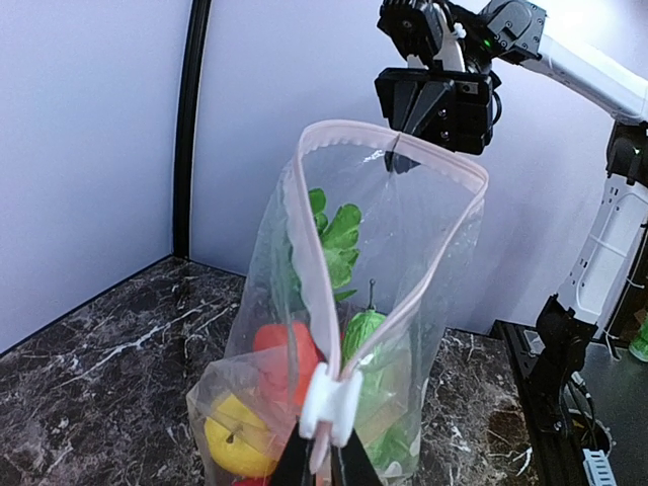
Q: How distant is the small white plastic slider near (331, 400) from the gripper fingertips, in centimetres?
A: 2.9 centimetres.
